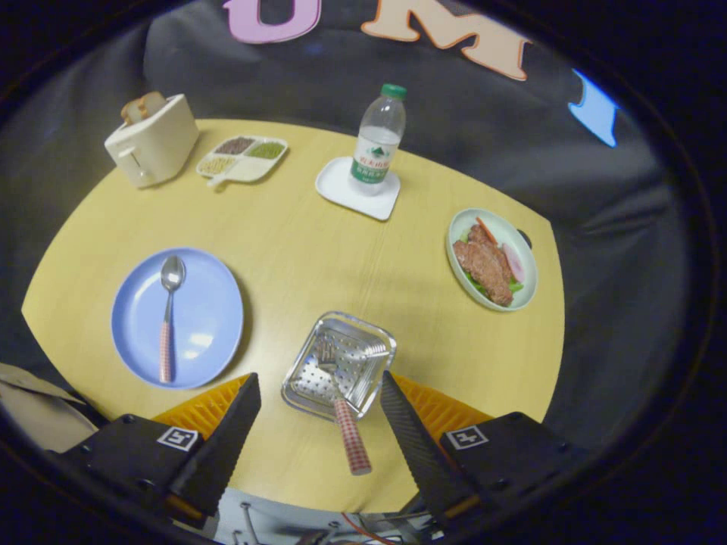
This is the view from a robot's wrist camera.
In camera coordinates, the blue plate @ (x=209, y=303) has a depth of 280mm.
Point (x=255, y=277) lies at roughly 319mm from the camera.
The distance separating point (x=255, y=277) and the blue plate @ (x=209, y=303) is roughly 77mm.
